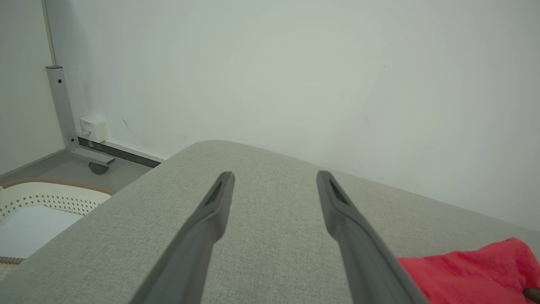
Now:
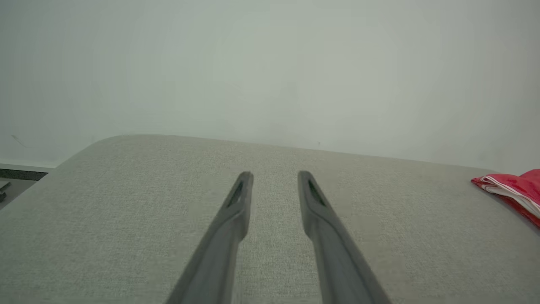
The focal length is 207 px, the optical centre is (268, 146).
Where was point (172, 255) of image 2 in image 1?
[271, 249]
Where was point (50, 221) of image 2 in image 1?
[177, 199]
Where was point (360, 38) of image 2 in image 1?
[447, 82]
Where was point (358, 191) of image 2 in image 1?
[436, 235]
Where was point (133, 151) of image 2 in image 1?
[230, 155]
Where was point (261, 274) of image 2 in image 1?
[346, 286]
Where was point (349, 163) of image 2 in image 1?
[424, 205]
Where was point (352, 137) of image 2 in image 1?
[422, 179]
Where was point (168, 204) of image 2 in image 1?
[263, 206]
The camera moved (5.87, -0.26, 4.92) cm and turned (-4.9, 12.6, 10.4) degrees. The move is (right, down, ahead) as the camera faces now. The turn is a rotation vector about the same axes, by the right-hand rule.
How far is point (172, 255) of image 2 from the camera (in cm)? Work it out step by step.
In image 1: (271, 249)
Lens distortion: small
With the camera's turn undone = (271, 249) rotated by (4.9, -12.6, -10.4) degrees = (243, 231)
Parallax in x = 243 − 172 = 71 px
Pixels from centre = 243 − 268 = -25 px
Depth = (focal length × move right − pixels from centre × move ahead) ÷ parallax = (207 × 5.87 − (-25) × 4.92) ÷ 71 = (1215.09 − (-123)) ÷ 71 = 1338.09 ÷ 71 = 18.8 cm
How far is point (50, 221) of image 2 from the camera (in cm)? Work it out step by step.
In image 1: (177, 199)
Lens distortion: too large to triangulate
Depth ≈ 20.3 cm
